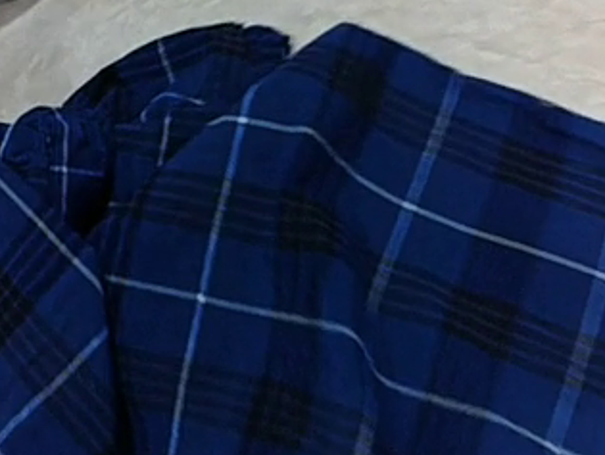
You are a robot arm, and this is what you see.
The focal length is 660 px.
Query: Judging from the image, how far is the surface at (127, 146) from the surface at (204, 431)?
a) 7.2 inches
b) 3.9 inches
c) 24.9 inches
d) 13.4 inches
Result: a) 7.2 inches
Query: Please report the distance between the lens and the surface at (604, 212).
a) 4.3 inches
b) 14.7 inches
c) 7.9 inches
d) 2.3 inches
Result: b) 14.7 inches
Query: What's the as-the-crow-flies distance from the surface at (12, 91) to the surface at (486, 331)?
a) 16.2 inches
b) 7.8 inches
c) 33.5 inches
d) 69.5 inches
Result: a) 16.2 inches
Query: Need depth of the surface at (12, 91) from the camera.
a) 12.4 inches
b) 19.8 inches
Result: b) 19.8 inches
Query: I'd like the distance from the camera to the surface at (385, 273).
a) 3.4 inches
b) 7.0 inches
c) 31.0 inches
d) 14.8 inches
Result: d) 14.8 inches
Query: does the surface at (127, 146) exceed 8 inches in distance from the camera
a) Yes
b) No
Result: a) Yes
Query: Please tell me the depth of the surface at (496, 415) as seen from the camera.
a) 13.0 inches
b) 5.4 inches
c) 8.4 inches
Result: a) 13.0 inches
Query: how far the surface at (385, 273) from the surface at (604, 212)
a) 5.6 inches
b) 23.7 inches
c) 11.5 inches
Result: a) 5.6 inches
